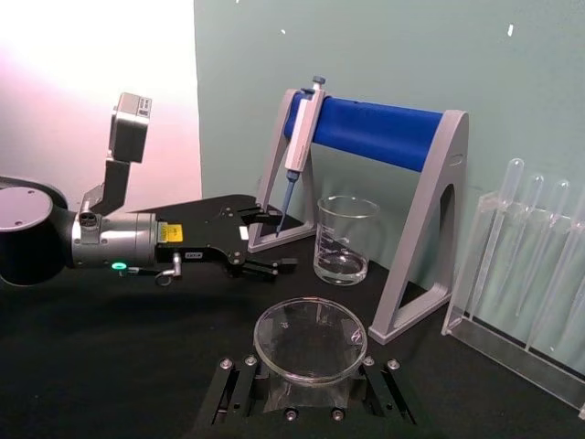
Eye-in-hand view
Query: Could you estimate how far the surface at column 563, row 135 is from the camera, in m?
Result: About 0.380 m.
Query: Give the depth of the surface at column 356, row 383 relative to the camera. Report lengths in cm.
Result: That's 14.9 cm.
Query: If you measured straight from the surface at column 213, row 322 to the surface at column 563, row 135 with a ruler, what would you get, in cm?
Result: 45.4 cm
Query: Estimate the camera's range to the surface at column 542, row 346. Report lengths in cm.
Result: Somewhere near 43.6 cm.
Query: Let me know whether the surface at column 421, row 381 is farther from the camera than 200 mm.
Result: yes
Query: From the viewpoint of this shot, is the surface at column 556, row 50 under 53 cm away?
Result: yes
